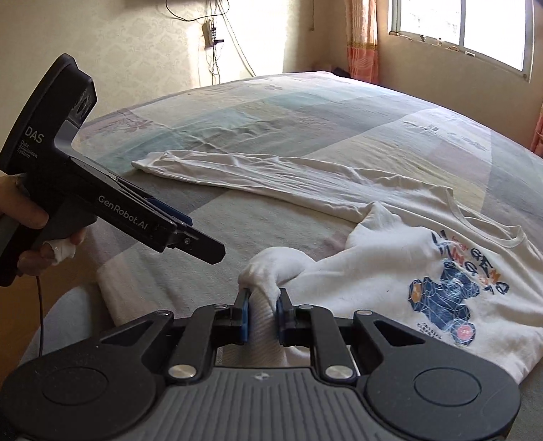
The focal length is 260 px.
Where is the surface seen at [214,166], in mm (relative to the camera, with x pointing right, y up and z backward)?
(-104, 101, -480)

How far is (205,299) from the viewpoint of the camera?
268mm

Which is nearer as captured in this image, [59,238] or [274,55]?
[59,238]

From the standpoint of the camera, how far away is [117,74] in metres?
1.264

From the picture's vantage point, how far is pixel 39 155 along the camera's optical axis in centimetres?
11.5

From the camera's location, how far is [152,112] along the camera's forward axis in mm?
865

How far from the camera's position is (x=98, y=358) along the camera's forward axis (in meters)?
0.052

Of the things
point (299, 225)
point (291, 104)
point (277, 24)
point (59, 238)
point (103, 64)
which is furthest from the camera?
point (277, 24)

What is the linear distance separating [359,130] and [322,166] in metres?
0.273

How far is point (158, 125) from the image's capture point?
0.727 metres

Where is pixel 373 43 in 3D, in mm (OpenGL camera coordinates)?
(971, 1679, -1973)

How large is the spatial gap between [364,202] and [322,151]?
0.188 metres

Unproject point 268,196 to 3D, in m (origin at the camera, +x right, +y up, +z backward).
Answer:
(-0.005, 0.036, -0.410)

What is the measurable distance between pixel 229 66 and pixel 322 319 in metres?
2.145

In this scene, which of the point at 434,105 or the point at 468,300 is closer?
the point at 468,300

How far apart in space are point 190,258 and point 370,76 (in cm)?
254.5

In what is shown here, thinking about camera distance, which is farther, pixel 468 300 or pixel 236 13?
pixel 236 13

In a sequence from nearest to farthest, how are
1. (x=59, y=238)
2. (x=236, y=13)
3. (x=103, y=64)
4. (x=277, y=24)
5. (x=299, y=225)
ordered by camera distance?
(x=59, y=238), (x=299, y=225), (x=103, y=64), (x=236, y=13), (x=277, y=24)

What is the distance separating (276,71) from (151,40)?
3.886 ft

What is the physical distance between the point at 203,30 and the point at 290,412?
208.1 centimetres

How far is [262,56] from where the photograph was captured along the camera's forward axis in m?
1.962

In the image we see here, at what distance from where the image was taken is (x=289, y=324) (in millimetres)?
92

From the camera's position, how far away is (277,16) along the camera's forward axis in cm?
183.3
